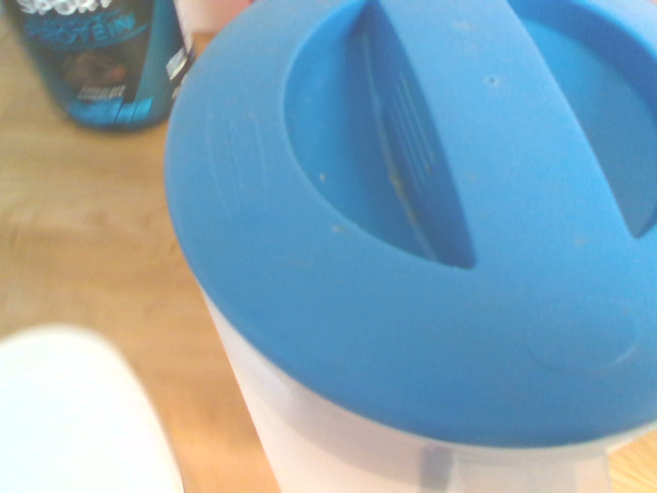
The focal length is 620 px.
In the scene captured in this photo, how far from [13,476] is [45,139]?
272 millimetres

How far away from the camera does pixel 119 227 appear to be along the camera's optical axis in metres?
0.479

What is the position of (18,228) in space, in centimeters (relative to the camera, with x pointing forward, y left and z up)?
(47.5, 23.5, 0.9)

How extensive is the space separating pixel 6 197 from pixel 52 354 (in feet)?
0.485

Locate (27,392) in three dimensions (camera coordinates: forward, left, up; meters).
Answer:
(0.396, 0.190, -0.096)

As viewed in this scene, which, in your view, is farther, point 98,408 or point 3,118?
point 3,118

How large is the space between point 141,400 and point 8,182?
0.218 metres

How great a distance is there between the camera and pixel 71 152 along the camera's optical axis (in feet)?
1.683

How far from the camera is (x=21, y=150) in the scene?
1.681 feet

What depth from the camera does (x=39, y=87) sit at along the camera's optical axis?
0.547 m

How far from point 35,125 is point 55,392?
0.797 ft

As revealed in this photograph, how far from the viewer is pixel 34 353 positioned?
0.413 m

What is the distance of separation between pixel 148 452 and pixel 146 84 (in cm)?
27.2

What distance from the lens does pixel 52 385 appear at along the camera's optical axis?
399 mm

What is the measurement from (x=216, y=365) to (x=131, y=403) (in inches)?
2.29

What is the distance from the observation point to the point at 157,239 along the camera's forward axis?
47.5 centimetres

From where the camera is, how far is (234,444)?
0.402 m

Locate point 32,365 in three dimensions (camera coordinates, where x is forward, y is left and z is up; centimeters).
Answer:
(40.8, 19.3, -8.1)

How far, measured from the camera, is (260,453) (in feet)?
1.312
